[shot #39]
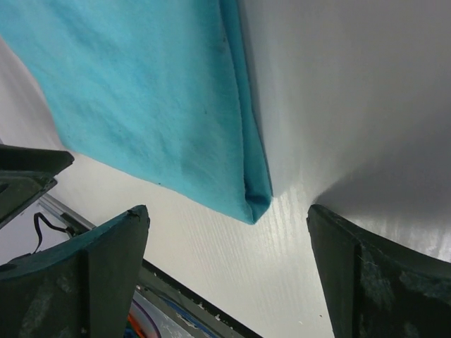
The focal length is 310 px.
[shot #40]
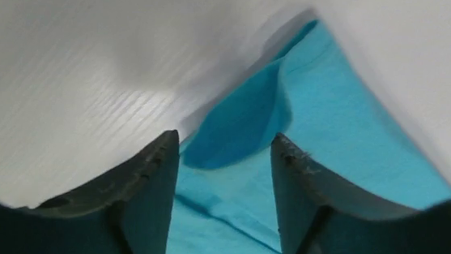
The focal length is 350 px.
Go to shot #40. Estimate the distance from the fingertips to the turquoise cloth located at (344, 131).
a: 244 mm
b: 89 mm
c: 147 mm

b: 89 mm

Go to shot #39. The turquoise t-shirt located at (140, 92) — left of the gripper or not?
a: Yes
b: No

a: Yes

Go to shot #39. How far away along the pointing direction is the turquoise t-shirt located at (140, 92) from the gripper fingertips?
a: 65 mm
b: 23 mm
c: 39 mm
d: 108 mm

a: 65 mm

